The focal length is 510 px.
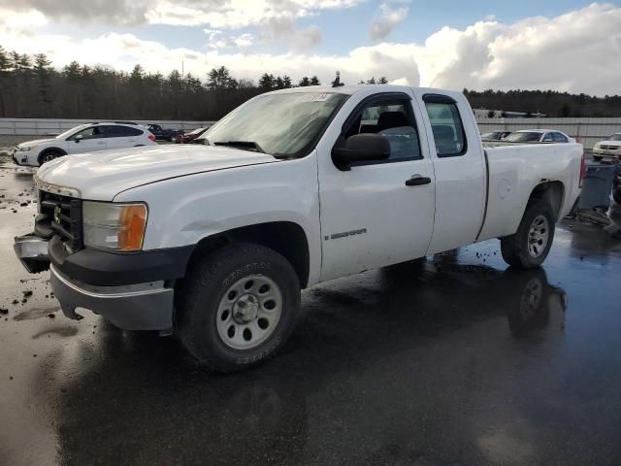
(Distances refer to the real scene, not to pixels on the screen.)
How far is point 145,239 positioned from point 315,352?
167 centimetres

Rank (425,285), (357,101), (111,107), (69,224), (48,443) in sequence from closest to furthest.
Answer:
(48,443)
(69,224)
(357,101)
(425,285)
(111,107)

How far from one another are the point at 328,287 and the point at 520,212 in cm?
240

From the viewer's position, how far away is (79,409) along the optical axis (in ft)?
10.3

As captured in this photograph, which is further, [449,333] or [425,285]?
[425,285]

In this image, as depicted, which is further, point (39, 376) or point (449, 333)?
point (449, 333)

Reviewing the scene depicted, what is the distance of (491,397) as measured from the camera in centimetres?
337

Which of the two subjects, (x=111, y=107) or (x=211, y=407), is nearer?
(x=211, y=407)

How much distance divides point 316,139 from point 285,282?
3.69 ft

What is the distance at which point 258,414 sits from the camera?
3.11 metres

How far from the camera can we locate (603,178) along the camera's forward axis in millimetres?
9938

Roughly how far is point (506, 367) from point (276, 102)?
2993mm

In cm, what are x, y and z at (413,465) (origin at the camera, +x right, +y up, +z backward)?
(54, -122, -267)

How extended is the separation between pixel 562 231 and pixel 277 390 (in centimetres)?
753

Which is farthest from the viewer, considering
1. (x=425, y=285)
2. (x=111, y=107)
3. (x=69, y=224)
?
(x=111, y=107)

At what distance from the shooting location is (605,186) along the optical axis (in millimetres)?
10039

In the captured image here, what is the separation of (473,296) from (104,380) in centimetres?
372

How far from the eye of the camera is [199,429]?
9.67 feet

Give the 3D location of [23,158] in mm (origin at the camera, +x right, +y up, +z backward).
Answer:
(-9723, 2517, -17203)

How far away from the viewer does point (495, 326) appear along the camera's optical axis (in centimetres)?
462

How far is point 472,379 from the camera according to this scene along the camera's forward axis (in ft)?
11.9

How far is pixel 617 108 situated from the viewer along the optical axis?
71562mm

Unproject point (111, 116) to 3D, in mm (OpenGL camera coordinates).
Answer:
(-30165, 17688, -76750)
